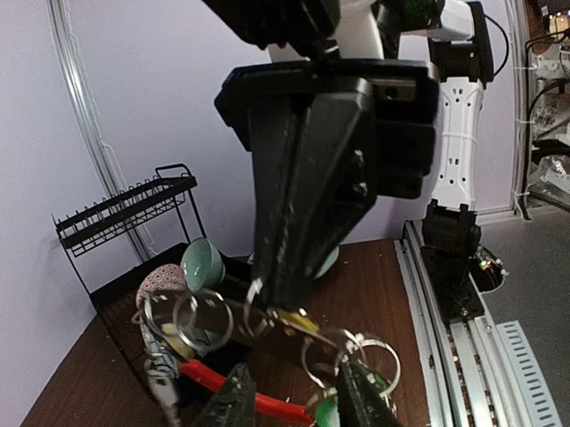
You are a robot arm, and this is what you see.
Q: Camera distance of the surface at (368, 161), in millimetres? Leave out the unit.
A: 119
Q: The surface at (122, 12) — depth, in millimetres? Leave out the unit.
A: 507
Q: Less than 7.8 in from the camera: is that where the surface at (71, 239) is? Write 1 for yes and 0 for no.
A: 0
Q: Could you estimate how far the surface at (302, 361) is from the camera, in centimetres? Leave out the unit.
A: 10.3
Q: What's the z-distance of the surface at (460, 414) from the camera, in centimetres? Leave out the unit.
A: 26.8
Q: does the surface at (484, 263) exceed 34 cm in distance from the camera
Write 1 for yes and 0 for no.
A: 1
